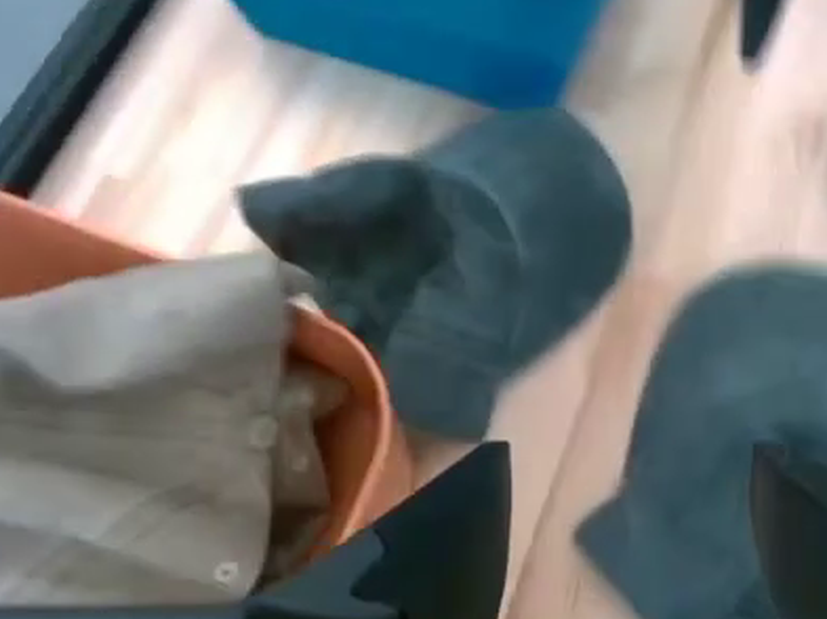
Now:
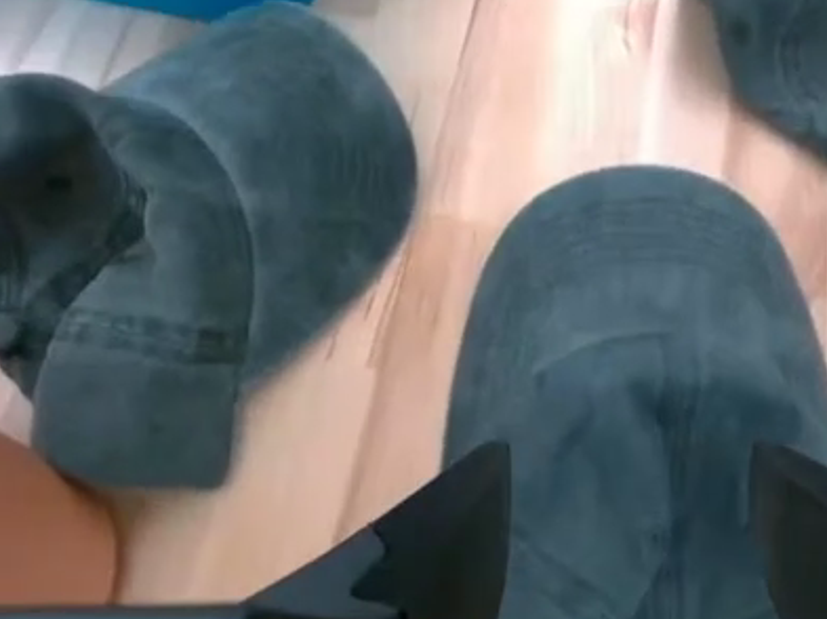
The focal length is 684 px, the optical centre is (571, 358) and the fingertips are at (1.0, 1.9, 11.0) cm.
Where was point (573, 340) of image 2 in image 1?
[734, 384]
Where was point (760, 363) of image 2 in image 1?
out of view
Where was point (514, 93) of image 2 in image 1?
[707, 188]
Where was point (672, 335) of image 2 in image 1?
[806, 393]
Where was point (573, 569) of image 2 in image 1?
[718, 541]
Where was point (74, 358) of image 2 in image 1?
[407, 347]
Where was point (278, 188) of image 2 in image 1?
[540, 244]
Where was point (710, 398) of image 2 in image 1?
out of view
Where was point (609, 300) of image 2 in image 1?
[763, 360]
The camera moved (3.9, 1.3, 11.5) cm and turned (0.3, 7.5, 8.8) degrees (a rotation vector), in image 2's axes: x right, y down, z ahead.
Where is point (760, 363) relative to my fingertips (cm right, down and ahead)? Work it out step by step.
Same point in image 1: out of view, so can't triangulate
Depth ≈ 24.5 cm
Right of the camera = (x - centre x) × depth / focal length = (760 - 571) × 24.5 / 684 = 6.8 cm
Down from the camera = (y - centre y) × depth / focal length = (363 - 358) × 24.5 / 684 = 0.2 cm
From the fingertips = (right, down, depth) - fingertips = (6.8, 0.2, 24.5) - (1.0, 1.9, 11.0) = (5.8, -1.7, 13.5) cm
If I closed now, would that point be between the fingertips? no
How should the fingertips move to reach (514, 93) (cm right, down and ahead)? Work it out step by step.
Same point in image 1: (707, 188)
Lens distortion: small
With the camera's turn undone = (707, 188) rotated by (-0.3, -7.5, -8.8) degrees = (589, 183)
Parallax in y = 183 - 93 = 90 px
Pixels from centre = 183 - 358 = -175 px
Depth = (focal length × move down - pixels from centre × move ahead) / parallax = (684 × 1.3 - (-175) × 11.5) / 90 = (889.2 - (-2012.5)) / 90 = 2901.7 / 90 = 32.2 cm
Right of the camera = (x - centre x) × depth / focal length = (514 - 571) × 32.2 / 684 = -2.7 cm
Down from the camera = (y - centre y) × depth / focal length = (93 - 358) × 32.2 / 684 = -12.5 cm
From the fingertips = (right, down, depth) - fingertips = (-2.7, -12.5, 32.2) - (1.0, 1.9, 11.0) = (-3.7, -14.4, 21.2) cm
If I closed now, would that point be between the fingertips? no
